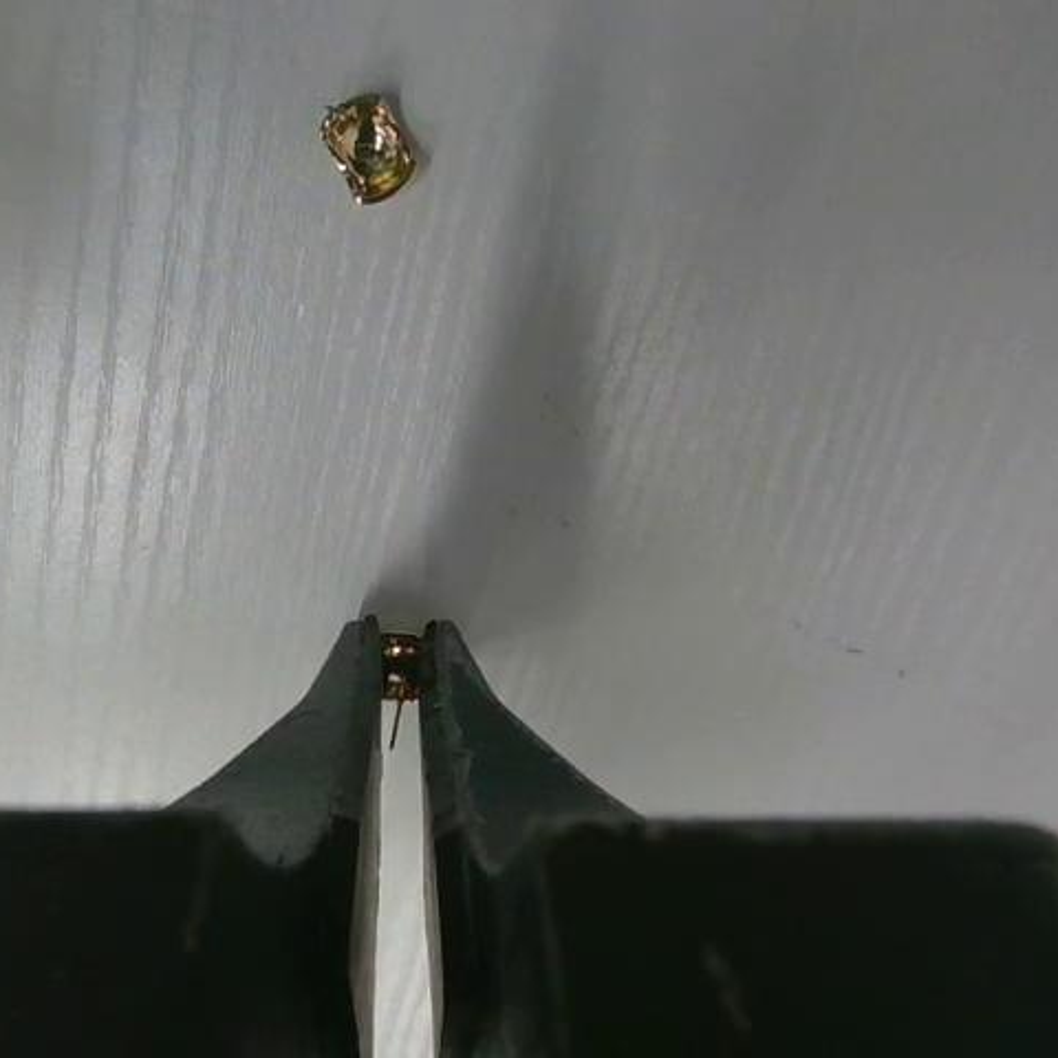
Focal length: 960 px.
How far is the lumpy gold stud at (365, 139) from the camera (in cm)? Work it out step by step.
Physical size: about 1.2 cm
Opposite edges: (345, 102), (394, 191)
Apparent size = sqrt((394 - 345)^2 + (191 - 102)^2) = 102 px
Depth = focal length * physical size / apparent size = 960 * 1.2 / 102 = 11.3 cm
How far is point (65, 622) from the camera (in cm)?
15.3
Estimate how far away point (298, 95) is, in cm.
12.2
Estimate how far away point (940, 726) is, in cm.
15.4
